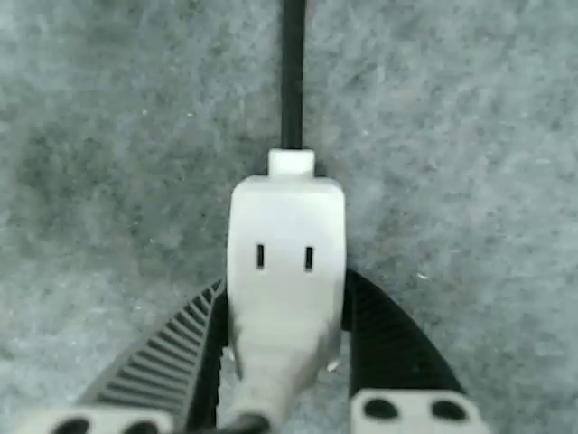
the white two-slot outlet socket at pixel column 286, row 261 distance from lens (inches): 3.9
depth reading for the spot at pixel column 453, row 320 (inches): 4.8
depth reading for the spot at pixel column 248, row 106 (inches): 3.7
the spot at pixel column 228, row 117 distance from the white two-slot outlet socket at pixel column 286, row 261 (inches): 1.5
